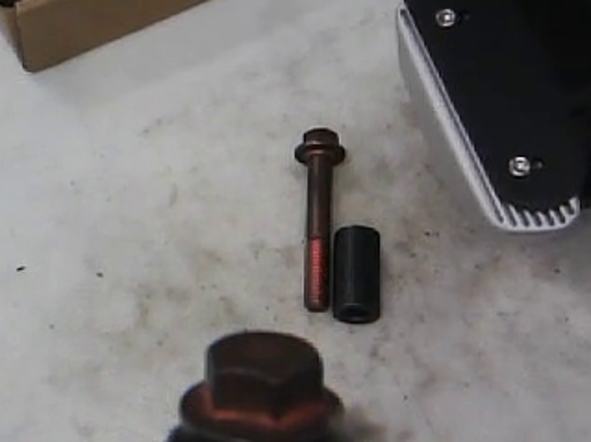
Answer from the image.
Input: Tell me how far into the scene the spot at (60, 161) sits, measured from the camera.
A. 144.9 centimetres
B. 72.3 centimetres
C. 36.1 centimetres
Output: C
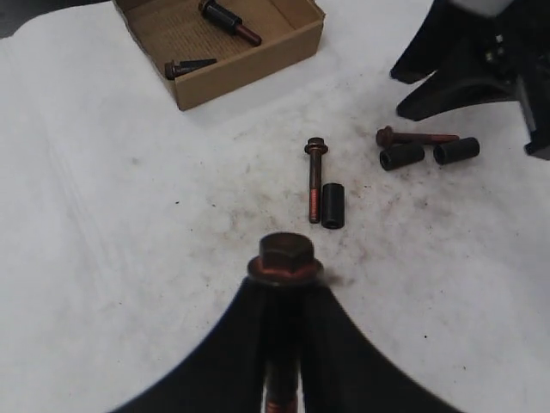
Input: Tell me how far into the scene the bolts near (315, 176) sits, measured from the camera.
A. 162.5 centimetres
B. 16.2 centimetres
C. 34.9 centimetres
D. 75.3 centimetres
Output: C
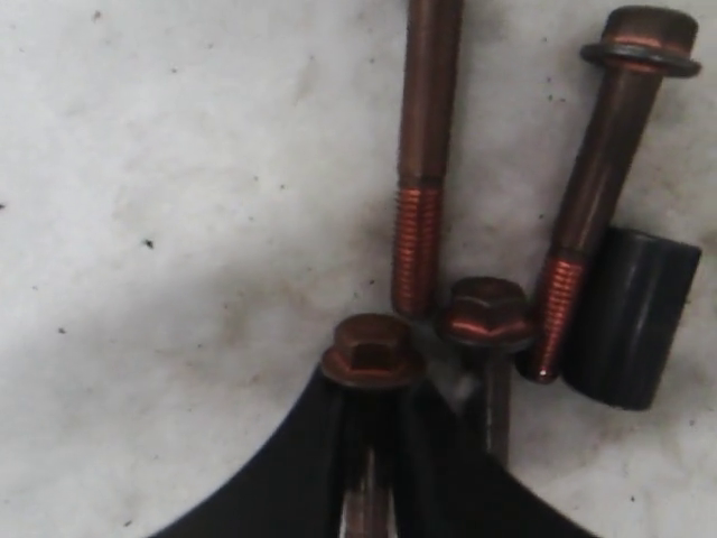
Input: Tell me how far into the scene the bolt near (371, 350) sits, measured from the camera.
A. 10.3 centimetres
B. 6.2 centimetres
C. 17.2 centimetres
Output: A
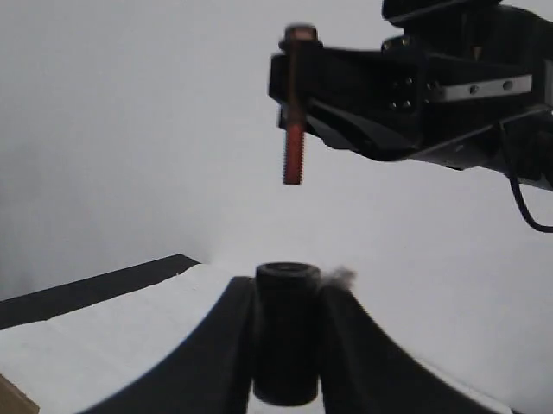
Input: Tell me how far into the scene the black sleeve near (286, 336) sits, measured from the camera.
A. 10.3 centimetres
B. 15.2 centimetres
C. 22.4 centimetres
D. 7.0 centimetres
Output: A
